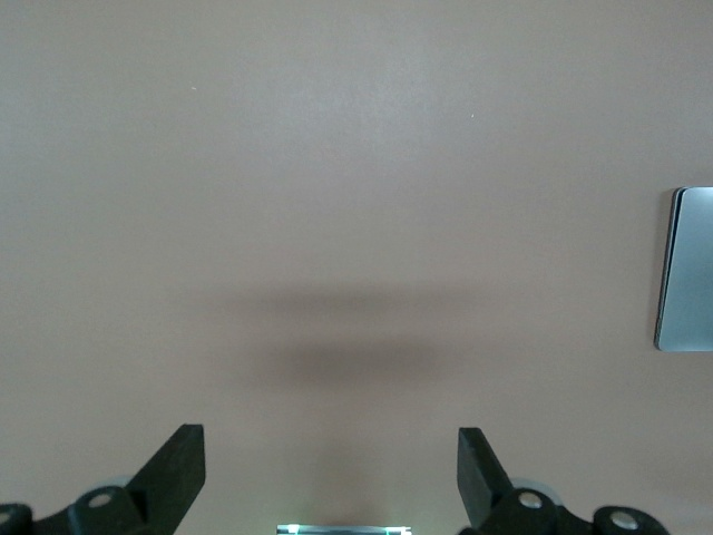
Seen from the camera, the spot at (30, 38) lies at a depth of 492 millimeters.
The range from the camera to the spot at (143, 440) is 595 millimeters.
The scene depth at the spot at (298, 397) is 579 millimeters.
